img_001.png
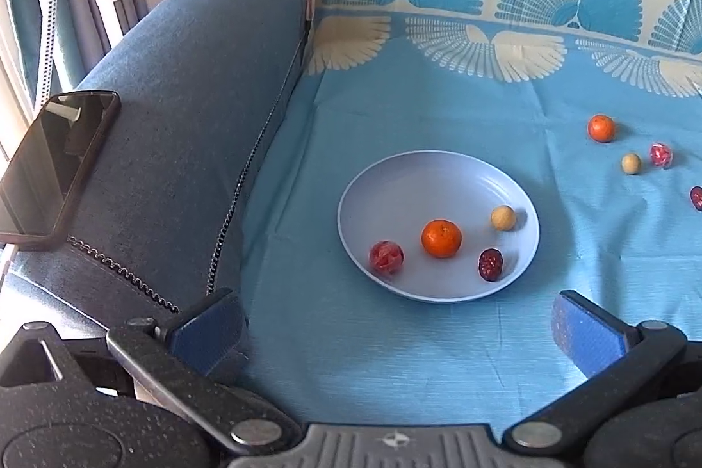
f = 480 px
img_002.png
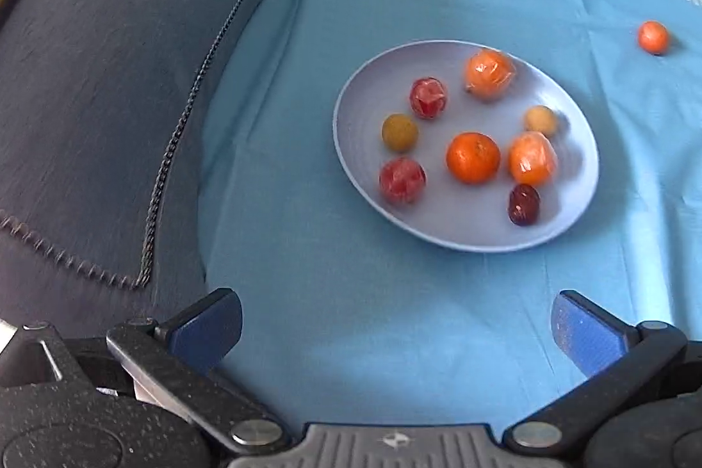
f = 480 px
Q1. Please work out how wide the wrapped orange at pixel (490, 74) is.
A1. approx. 0.040 m

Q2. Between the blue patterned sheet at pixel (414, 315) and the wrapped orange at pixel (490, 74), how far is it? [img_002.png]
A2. approx. 0.200 m

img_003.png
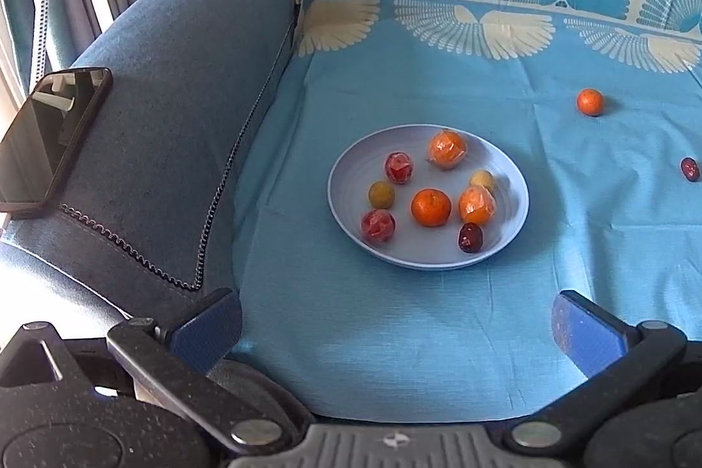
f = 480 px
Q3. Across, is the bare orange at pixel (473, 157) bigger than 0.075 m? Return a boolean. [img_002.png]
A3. false

